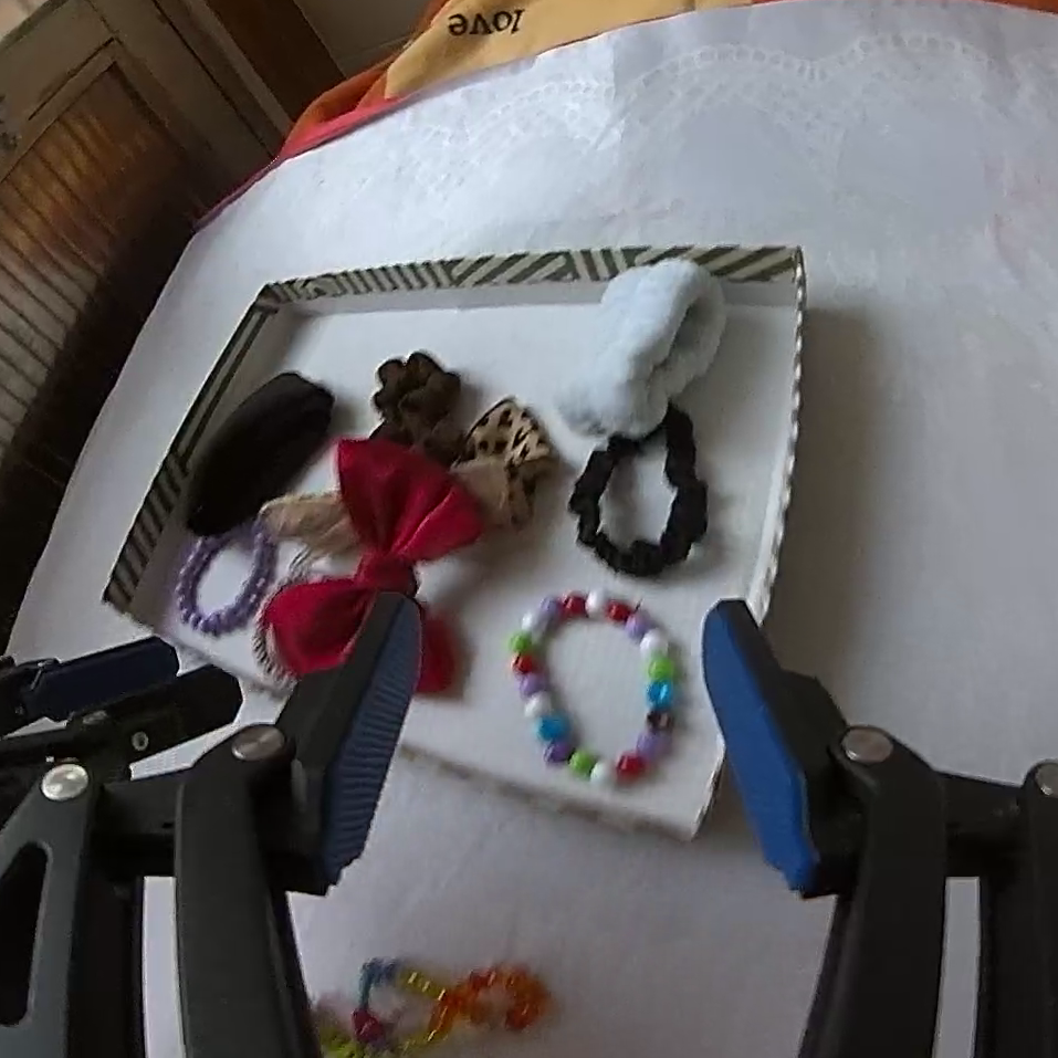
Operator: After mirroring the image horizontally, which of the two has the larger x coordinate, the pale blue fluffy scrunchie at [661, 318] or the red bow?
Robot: the red bow
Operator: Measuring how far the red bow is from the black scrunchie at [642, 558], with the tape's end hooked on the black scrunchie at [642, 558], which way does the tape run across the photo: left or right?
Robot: left
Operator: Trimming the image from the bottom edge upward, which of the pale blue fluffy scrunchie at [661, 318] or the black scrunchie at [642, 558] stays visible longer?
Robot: the pale blue fluffy scrunchie
